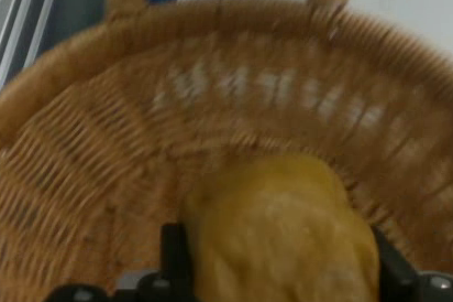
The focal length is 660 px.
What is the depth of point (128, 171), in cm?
34.0
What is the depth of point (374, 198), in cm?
31.9
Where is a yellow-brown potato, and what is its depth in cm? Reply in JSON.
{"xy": [285, 256], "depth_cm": 14.8}
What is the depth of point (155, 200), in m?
0.336
